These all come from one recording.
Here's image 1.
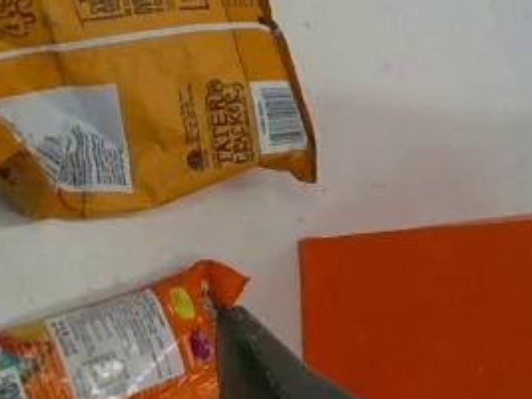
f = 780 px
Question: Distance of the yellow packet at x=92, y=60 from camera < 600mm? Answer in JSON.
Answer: {"value": true}

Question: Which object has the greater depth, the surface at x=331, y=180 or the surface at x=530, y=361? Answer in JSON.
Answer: {"value": "surface at x=331, y=180"}

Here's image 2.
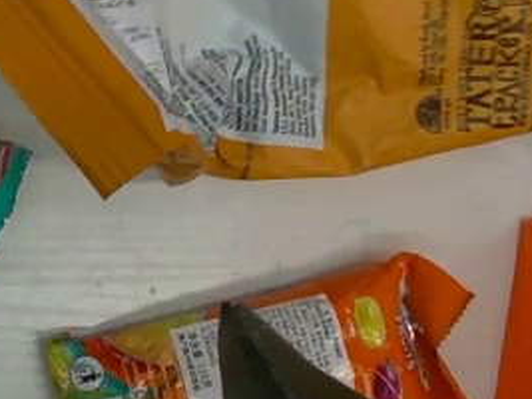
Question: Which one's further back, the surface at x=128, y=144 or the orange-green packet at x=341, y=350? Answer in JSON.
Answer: {"value": "orange-green packet at x=341, y=350"}

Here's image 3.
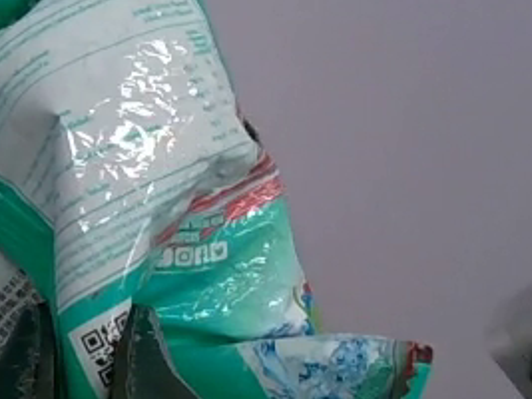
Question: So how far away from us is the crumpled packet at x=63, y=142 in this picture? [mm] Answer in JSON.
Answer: {"value_mm": 111}

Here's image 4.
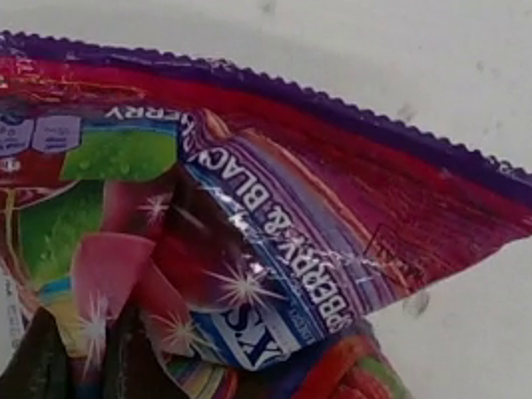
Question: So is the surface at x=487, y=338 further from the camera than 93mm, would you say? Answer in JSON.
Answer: {"value": true}

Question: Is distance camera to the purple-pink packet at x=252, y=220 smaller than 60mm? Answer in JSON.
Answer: {"value": false}

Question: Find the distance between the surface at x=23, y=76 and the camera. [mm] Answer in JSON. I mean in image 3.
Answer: {"value_mm": 113}

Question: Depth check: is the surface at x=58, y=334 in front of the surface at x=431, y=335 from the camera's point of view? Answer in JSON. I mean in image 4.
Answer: {"value": true}

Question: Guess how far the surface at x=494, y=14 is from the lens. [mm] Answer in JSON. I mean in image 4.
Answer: {"value_mm": 201}

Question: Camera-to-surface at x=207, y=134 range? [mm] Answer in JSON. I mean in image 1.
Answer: {"value_mm": 419}

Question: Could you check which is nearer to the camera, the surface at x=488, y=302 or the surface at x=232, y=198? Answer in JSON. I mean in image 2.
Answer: {"value": "surface at x=232, y=198"}

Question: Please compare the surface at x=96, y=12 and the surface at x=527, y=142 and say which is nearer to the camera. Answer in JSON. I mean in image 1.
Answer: {"value": "surface at x=96, y=12"}

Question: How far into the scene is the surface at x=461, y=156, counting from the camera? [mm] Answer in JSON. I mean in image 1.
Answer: {"value_mm": 591}

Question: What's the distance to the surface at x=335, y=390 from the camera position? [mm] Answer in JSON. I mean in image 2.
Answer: {"value_mm": 102}

